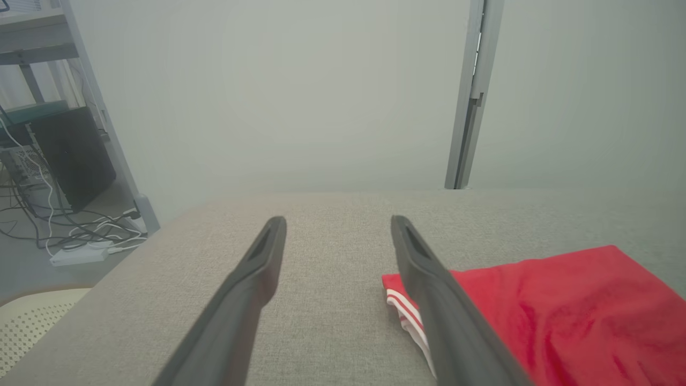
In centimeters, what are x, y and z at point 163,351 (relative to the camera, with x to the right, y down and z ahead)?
(-14.8, 13.7, 21.0)

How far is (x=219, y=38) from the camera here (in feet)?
1.96

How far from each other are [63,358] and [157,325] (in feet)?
0.27

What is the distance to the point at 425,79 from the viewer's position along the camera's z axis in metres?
0.63

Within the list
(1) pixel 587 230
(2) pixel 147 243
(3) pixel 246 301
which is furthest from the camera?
(2) pixel 147 243

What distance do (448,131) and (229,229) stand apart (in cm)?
57.2

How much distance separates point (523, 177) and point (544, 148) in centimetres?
9.3

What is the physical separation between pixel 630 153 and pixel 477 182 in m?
0.43

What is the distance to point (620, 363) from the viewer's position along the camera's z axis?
153 millimetres

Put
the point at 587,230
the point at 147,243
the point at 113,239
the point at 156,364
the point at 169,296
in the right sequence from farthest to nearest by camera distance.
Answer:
the point at 113,239, the point at 147,243, the point at 587,230, the point at 169,296, the point at 156,364

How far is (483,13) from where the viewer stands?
1.896 ft

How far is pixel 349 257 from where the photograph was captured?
0.29 m

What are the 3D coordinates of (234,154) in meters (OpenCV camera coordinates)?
(-0.296, -0.086, 0.724)

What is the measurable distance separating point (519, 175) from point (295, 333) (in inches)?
29.96

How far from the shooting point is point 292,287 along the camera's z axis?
0.26 metres

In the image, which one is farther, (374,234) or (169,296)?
(374,234)

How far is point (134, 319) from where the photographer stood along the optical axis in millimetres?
242

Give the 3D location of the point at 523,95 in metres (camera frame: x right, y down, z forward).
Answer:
(0.451, -0.225, 0.639)

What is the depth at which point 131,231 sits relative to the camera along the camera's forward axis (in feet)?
3.55

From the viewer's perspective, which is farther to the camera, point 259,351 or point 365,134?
point 365,134

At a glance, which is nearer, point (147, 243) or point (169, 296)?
point (169, 296)

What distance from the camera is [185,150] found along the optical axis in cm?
72.2

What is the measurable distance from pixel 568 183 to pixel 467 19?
1.772 ft
